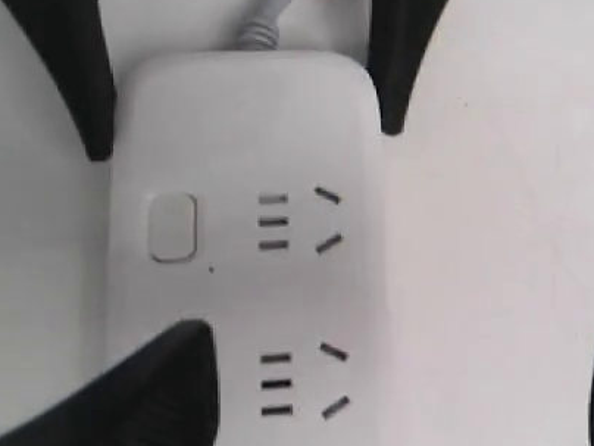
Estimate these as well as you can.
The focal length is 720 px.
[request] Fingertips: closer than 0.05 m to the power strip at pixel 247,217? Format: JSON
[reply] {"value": false}
